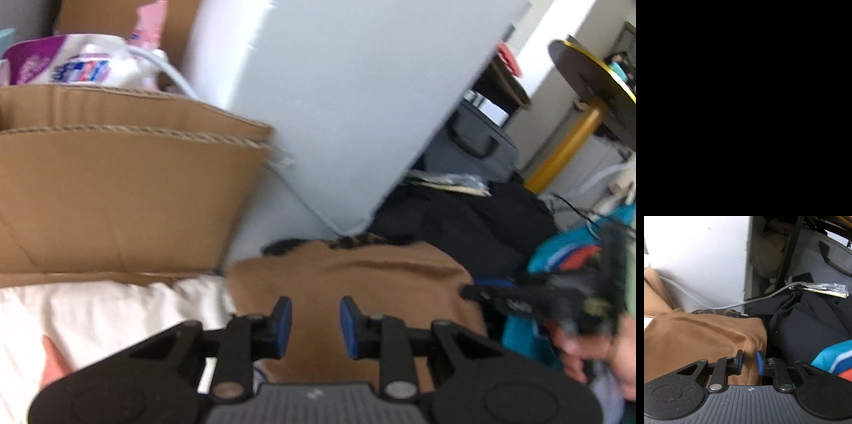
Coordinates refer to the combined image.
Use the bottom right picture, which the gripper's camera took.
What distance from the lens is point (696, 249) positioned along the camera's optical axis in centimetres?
17.3

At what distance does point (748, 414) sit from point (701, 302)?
27.8cm

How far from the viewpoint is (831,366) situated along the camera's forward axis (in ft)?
0.265

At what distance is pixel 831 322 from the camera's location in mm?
187

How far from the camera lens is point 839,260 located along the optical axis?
0.786 feet

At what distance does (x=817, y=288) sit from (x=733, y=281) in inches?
8.51

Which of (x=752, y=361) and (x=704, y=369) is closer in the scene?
(x=704, y=369)

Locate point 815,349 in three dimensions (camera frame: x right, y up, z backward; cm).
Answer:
(10.5, -4.5, -16.0)

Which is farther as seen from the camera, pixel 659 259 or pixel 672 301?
pixel 672 301

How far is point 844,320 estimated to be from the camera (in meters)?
0.178

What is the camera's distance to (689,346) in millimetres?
152

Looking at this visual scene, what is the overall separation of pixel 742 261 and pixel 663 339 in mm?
189

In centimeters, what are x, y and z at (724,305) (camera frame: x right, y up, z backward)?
(-5.7, 3.5, -28.5)

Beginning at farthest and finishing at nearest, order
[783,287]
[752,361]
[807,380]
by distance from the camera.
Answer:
[783,287] > [752,361] > [807,380]

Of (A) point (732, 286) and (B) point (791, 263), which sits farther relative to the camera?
(B) point (791, 263)

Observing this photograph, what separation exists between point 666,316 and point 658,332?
0.042m

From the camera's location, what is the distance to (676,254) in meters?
0.176

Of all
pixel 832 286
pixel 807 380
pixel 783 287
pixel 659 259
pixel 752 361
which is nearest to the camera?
pixel 807 380

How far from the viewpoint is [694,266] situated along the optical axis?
20.1cm

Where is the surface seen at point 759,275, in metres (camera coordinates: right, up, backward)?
(0.046, 0.189, -0.476)

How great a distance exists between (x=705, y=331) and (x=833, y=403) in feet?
0.572

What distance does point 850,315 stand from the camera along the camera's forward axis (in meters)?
0.171

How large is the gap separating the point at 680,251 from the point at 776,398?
0.253m
